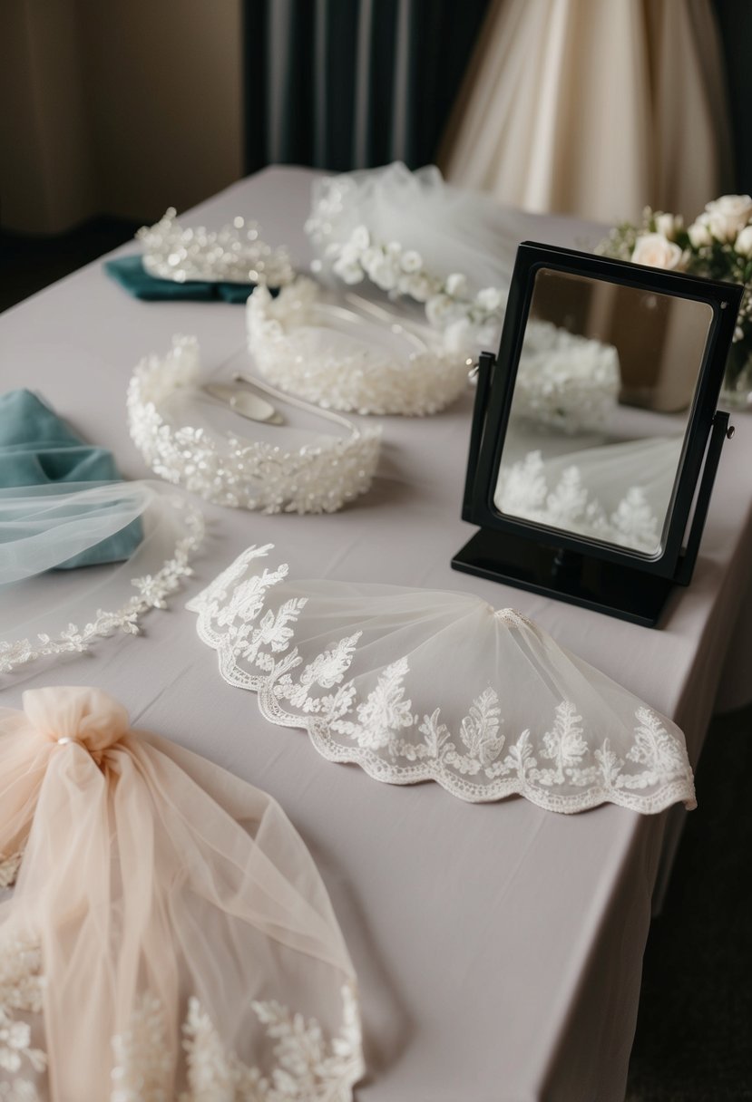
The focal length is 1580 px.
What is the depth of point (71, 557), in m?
1.002
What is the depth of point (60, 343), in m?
1.288
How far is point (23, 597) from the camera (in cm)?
98.6
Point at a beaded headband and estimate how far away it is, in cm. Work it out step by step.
Location: (244, 458)
Edges: (127, 402), (363, 493)
Span in pixels = √((363 - 127)² + (493 - 402)²) = 253 px
Real span ≈ 17.4 cm
Distance = focal length × real span / span in pixels = 1580 × 17.4 / 253 = 108.7 cm
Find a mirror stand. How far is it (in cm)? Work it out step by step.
Location: (571, 563)
Edges: (464, 517), (691, 570)
Span in pixels = √((691 - 464)² + (570 - 517)²) = 233 px
Real span ≈ 15.4 cm
Distance = focal length × real span / span in pixels = 1580 × 15.4 / 233 = 104.4 cm
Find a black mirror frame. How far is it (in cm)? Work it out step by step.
Location: (584, 549)
Edges: (571, 598), (624, 261)
Span in pixels = √((624 - 571)² + (598 - 261)²) = 341 px
Real span ≈ 22.0 cm
Distance = focal length × real span / span in pixels = 1580 × 22.0 / 341 = 101.9 cm
